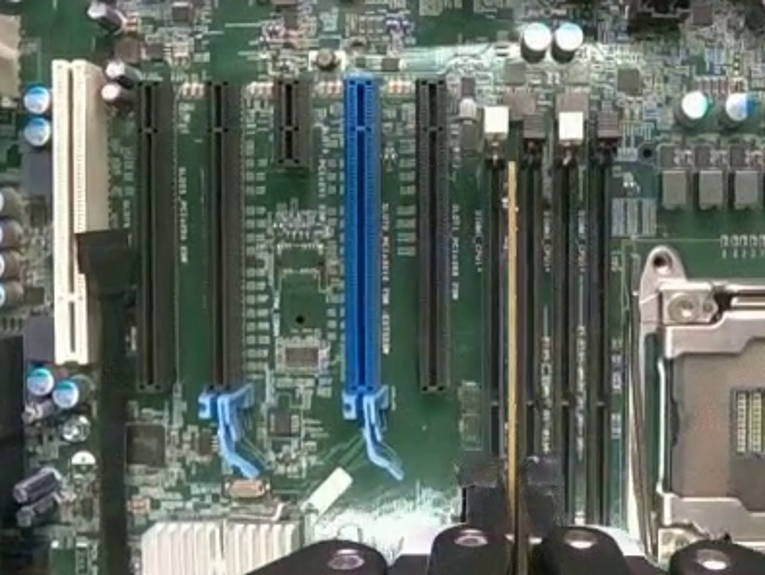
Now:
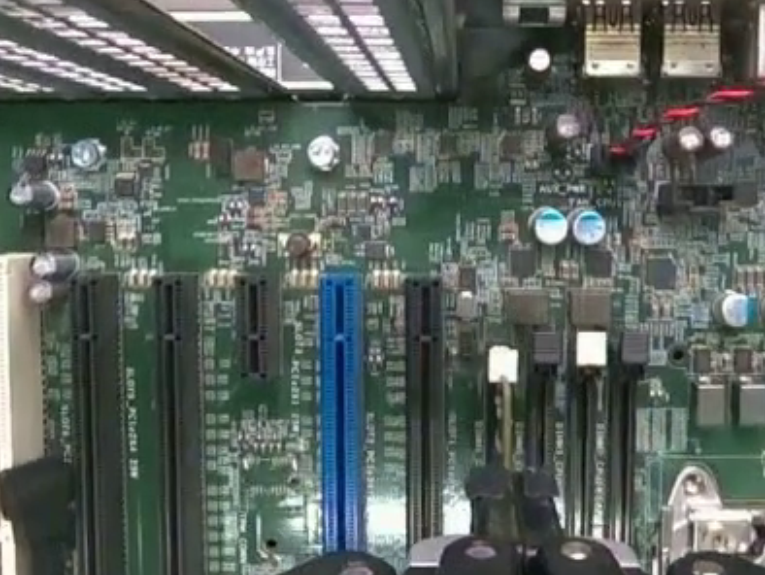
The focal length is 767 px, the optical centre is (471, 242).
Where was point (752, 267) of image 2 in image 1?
[708, 77]
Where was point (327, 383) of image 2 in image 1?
[349, 171]
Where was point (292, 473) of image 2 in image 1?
[318, 256]
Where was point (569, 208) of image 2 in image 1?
[553, 23]
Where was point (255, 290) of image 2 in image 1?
[290, 89]
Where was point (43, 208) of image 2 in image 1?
[112, 31]
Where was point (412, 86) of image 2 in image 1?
out of view
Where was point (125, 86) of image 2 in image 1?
out of view
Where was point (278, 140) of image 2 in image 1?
out of view
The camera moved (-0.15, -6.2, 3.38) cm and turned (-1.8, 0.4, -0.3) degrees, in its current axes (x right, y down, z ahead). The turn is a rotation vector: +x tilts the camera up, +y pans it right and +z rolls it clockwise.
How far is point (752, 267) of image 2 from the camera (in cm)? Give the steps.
In image 1: (708, 77)
Lens distortion: small
Corrected for the turn = (708, 77) rotated by (1.8, -0.4, 0.3) degrees = (705, 53)
Disparity in y = 53 − 267 = -214 px
Pixels from centre = 53 − 242 = -189 px
Depth = (focal length × move down − pixels from centre × move ahead) / disparity = (767 × (-6.2) − (-189) × 3.38) / (-214) = (-4755.4 − (-638.82)) / (-214) = -4116.58 / (-214) = 19.2 cm
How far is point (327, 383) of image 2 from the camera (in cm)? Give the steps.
In image 1: (349, 171)
Lens distortion: small
Corrected for the turn = (349, 171) rotated by (1.8, -0.4, 0.3) degrees = (344, 146)
Disparity in y = 146 − 383 = -237 px
Pixels from centre = 146 − 242 = -96 px
Depth = (focal length × move down − pixels from centre × move ahead) / disparity = (767 × (-6.2) − (-96) × 3.38) / (-237) = (-4755.4 − (-324.48)) / (-237) = -4430.92 / (-237) = 18.7 cm
